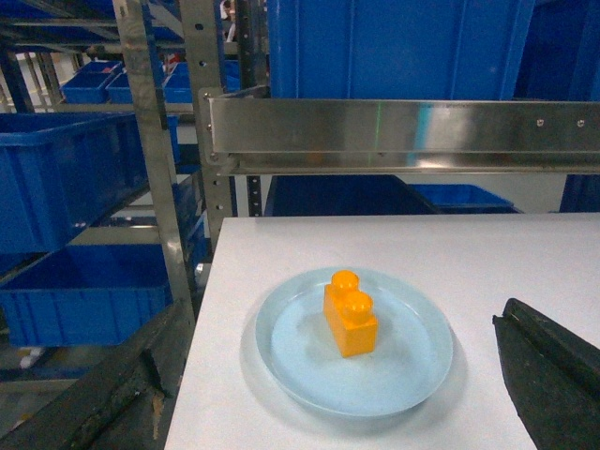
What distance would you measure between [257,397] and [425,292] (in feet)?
0.730

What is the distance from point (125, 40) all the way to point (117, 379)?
596 mm

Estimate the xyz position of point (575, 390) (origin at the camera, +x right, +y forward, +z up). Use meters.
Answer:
(0.054, 0.076, -0.031)

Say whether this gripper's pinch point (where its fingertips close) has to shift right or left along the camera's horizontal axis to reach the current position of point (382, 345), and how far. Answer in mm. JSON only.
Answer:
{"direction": "right", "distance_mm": 62}

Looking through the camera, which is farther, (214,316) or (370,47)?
(370,47)

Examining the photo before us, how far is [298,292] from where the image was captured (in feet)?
1.350

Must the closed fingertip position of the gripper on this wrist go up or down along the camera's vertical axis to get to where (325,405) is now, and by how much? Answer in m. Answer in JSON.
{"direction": "down", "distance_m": 0.113}

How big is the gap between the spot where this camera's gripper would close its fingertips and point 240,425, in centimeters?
23.5

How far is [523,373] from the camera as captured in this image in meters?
0.092

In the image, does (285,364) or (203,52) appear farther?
(203,52)

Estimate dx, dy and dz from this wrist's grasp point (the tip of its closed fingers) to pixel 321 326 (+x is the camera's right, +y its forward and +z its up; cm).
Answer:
(0.4, 27.7, -6.8)

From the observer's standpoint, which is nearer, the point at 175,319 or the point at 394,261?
the point at 175,319

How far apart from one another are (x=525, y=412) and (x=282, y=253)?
0.412 m

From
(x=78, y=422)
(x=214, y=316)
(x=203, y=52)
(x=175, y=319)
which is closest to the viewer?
(x=78, y=422)

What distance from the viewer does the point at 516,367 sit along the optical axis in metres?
0.096

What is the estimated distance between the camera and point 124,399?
7.2 cm

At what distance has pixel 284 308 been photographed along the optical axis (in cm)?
39.6

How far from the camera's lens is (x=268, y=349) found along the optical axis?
1.144 feet

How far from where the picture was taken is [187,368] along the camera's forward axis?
334mm

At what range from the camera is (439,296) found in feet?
1.391

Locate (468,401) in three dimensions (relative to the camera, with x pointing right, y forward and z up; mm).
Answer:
(131, 310, -136)

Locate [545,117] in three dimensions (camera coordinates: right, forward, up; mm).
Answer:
(312, 497, 156)

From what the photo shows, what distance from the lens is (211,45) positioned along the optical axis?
0.566 meters

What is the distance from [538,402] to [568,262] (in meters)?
0.497

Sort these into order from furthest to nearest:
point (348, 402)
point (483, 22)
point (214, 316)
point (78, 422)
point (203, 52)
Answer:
point (203, 52), point (483, 22), point (214, 316), point (348, 402), point (78, 422)

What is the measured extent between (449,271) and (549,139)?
0.237 meters

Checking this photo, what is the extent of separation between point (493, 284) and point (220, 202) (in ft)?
1.543
